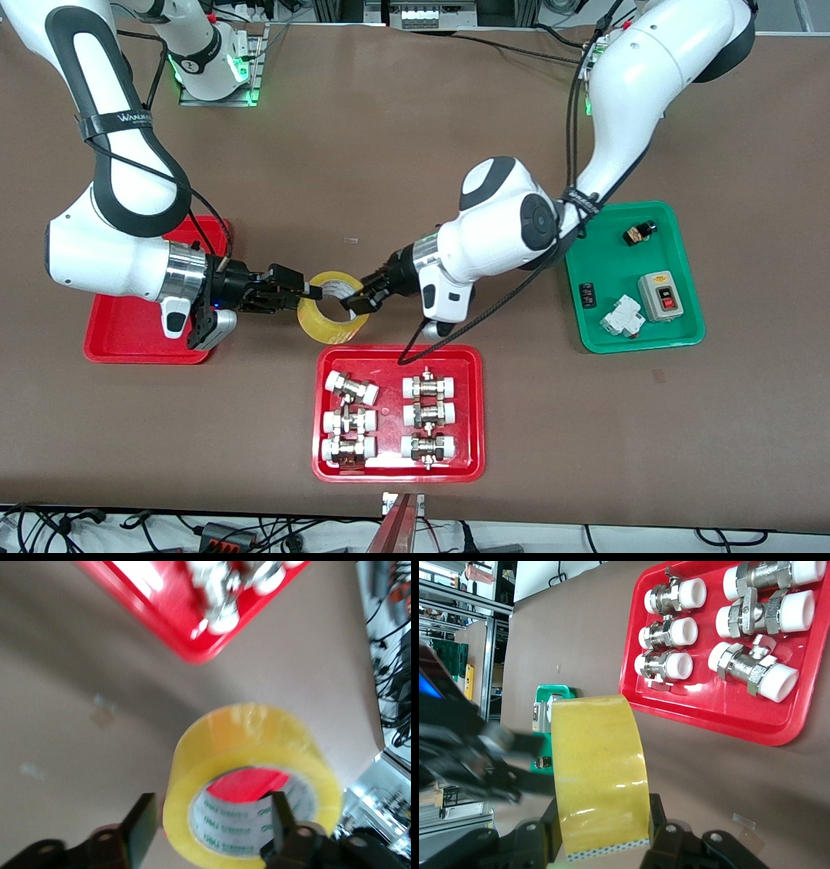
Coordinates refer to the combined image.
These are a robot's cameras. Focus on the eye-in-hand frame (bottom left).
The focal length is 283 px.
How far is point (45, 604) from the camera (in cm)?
27.5
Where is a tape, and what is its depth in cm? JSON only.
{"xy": [244, 738], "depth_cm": 16.3}
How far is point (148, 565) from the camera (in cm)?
30.0
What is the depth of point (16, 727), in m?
0.327
